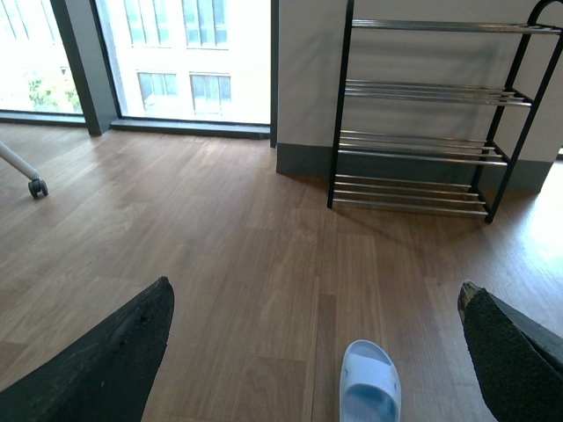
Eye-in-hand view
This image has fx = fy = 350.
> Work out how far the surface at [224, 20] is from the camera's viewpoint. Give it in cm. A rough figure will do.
That's 167 cm.
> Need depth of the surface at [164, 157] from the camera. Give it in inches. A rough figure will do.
The camera is 56 in from the surface at [164, 157].
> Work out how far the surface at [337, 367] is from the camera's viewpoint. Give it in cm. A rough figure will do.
It's 62 cm away.
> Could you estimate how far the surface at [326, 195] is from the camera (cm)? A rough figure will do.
113 cm or so.
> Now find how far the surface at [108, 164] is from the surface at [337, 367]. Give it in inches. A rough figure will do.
roughly 46 in
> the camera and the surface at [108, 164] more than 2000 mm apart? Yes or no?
no
